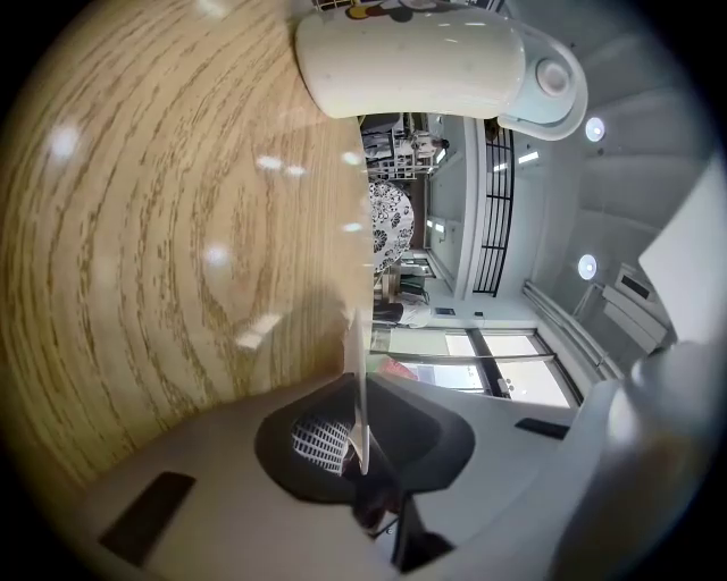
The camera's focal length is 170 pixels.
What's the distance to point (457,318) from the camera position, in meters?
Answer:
3.357 m
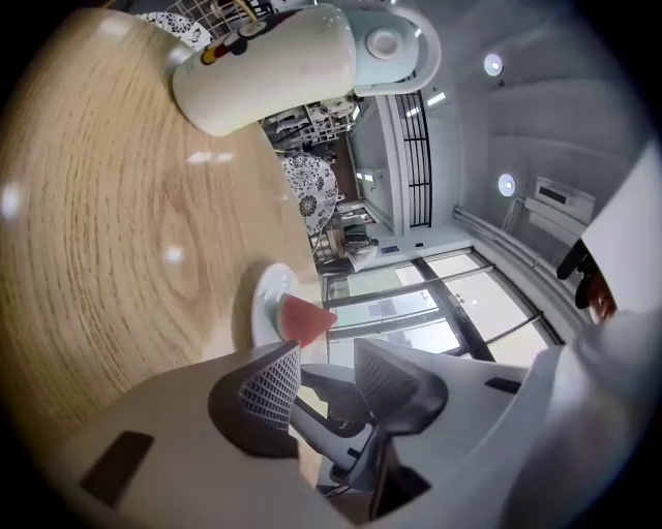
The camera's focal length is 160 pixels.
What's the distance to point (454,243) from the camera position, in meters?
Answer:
3.297 m
